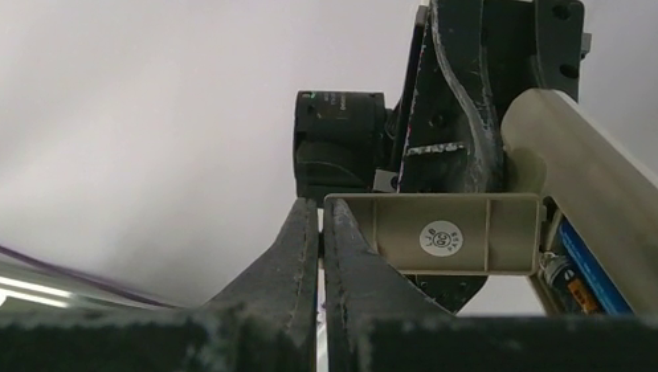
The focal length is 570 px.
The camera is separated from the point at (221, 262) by 788 mm.
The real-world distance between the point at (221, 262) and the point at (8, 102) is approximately 339 mm.
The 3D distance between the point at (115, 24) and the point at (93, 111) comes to 117 mm.
